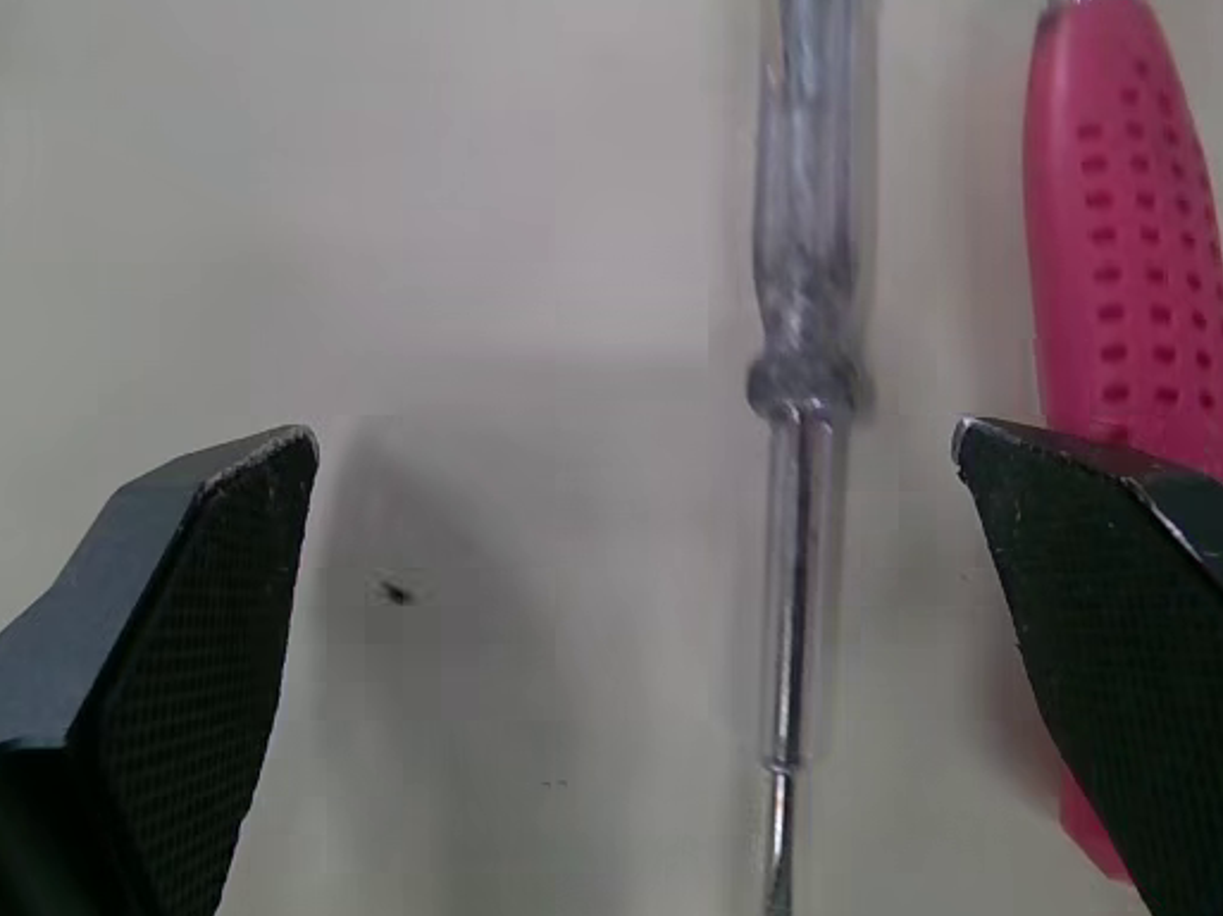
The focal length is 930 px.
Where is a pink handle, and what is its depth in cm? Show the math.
Position in the image: (1128, 282)
Endpoints: (1031, 263), (1218, 242)
Span in the image = sqrt((1218 - 1031)**2 + (263 - 242)**2) = 188 px
Real span ~ 2.0 cm
Depth = focal length * real span / span in the image = 930 * 2.0 / 188 = 9.9 cm
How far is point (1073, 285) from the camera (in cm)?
10.0
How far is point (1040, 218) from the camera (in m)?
0.105
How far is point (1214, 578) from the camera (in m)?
0.063
